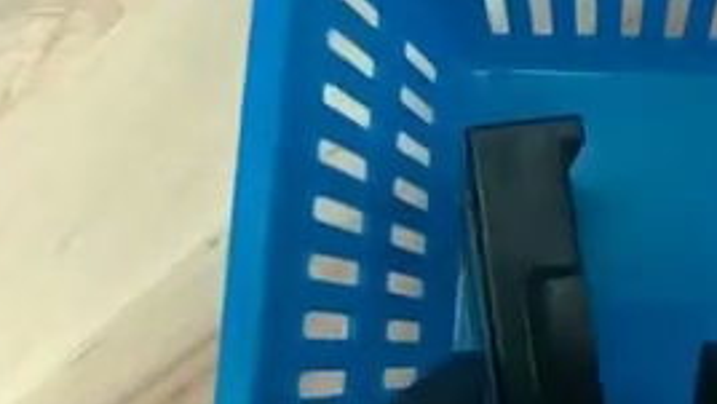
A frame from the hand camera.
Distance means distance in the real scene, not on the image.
The distance separating the spot at pixel column 440, row 81 and the spot at pixel column 520, row 113 is roughly 1.5 centimetres.
Between the spot at pixel column 212, row 303 and the spot at pixel column 493, row 354, the distance is 5.9 centimetres.
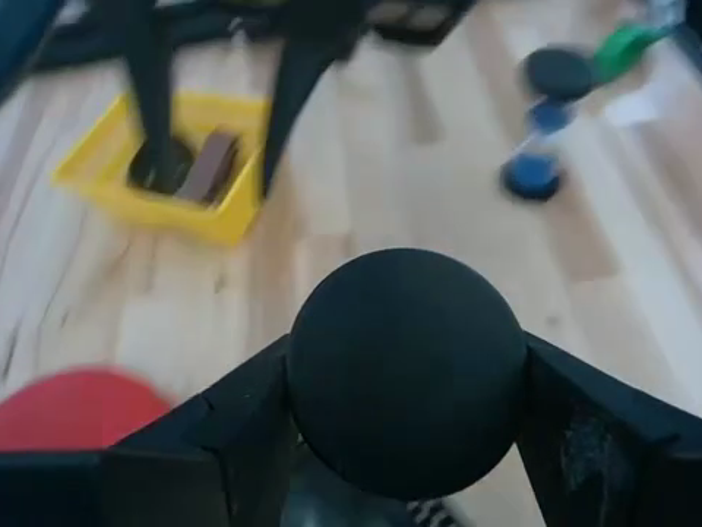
The distance separating the spot at pixel column 607, row 217 and the spot at pixel column 462, row 390 is roughly 31.0 centimetres.
Between the spot at pixel column 604, row 30 and the spot at pixel column 360, row 122, the distance is 26.5 centimetres.
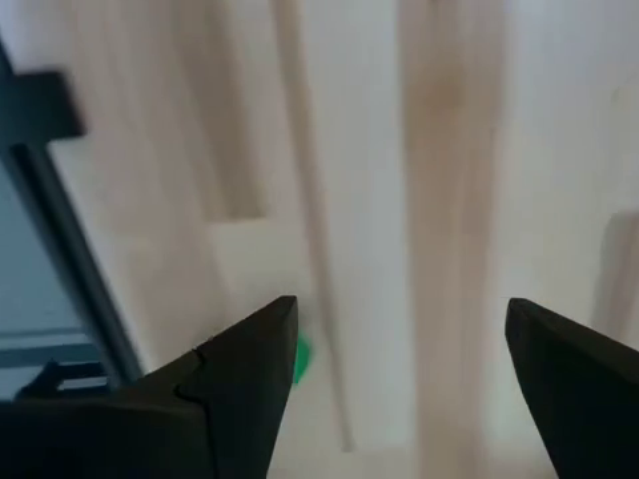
The distance separating the spot at pixel column 288, row 373 and the spot at pixel column 465, row 228 is roughly 12.0 centimetres.
Between the spot at pixel column 84, row 141 and the spot at pixel column 454, row 459, the distance is 25.8 centimetres.
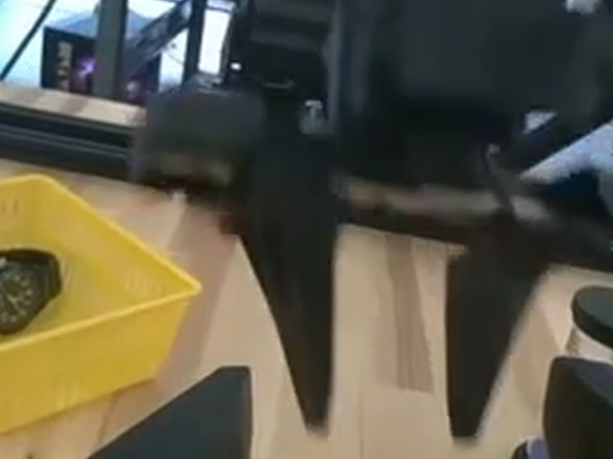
The distance separating the spot at pixel column 483, row 409 and the spot at pixel column 303, row 429 is roughly 15.4 centimetres.
Between the spot at pixel column 513, row 192 and the spot at pixel column 377, row 170, the distance is 4.7 centimetres.
